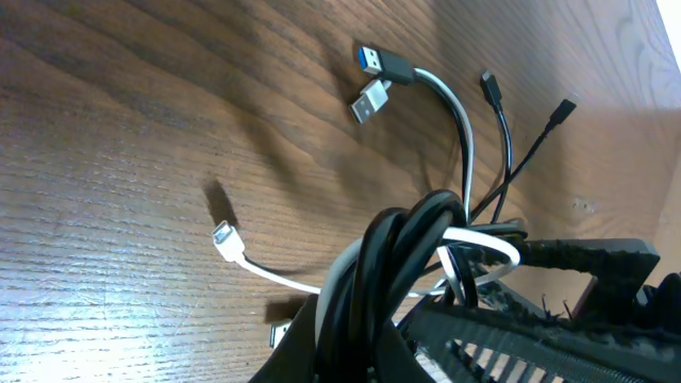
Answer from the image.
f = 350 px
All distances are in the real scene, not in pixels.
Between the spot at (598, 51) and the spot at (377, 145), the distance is 35.6 cm.
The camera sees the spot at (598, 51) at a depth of 39.5 cm.
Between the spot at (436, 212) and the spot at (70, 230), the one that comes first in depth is the spot at (436, 212).
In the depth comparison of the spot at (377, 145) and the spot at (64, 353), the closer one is the spot at (64, 353).
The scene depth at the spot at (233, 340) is 17.7 cm.
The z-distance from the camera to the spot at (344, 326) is 7.5 cm.
